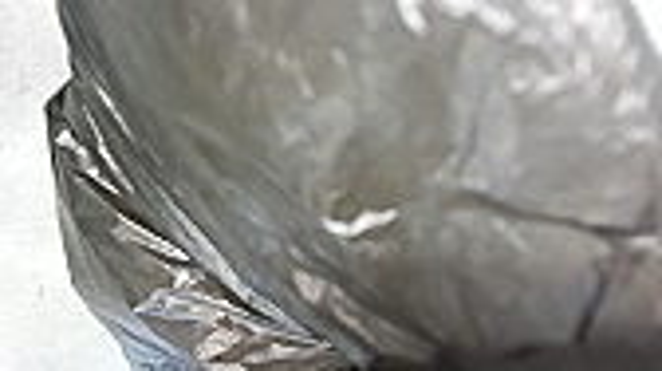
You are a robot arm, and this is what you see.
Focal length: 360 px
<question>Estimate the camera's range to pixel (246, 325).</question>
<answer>150 millimeters or so.</answer>
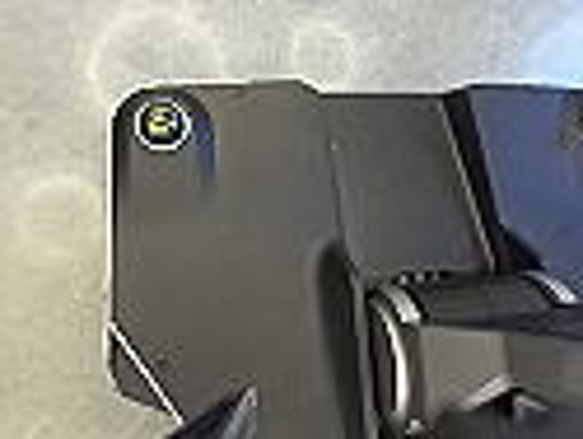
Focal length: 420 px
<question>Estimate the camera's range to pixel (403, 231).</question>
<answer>487 millimeters or so.</answer>
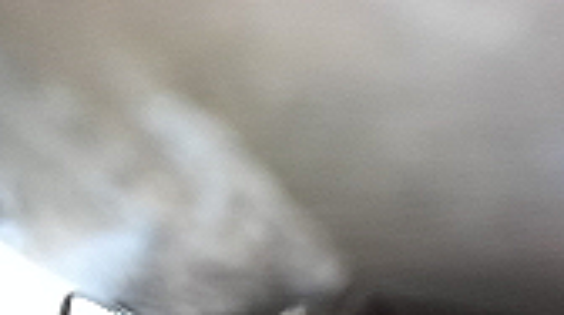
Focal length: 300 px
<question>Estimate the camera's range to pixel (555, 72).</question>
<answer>221 millimeters or so.</answer>
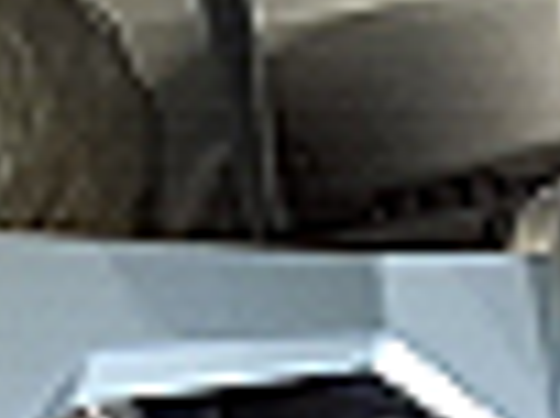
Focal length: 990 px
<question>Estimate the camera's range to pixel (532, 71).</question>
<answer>440 millimeters or so.</answer>
